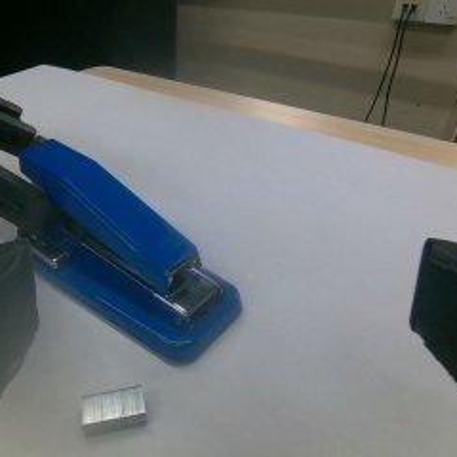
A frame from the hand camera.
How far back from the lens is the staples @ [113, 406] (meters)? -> The depth is 0.157 m.
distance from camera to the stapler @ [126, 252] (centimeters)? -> Depth: 18.7 cm.
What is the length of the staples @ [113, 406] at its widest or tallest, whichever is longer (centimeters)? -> Looks like 2.4 cm.
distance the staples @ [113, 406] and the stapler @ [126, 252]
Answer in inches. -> 2.5 in or so.
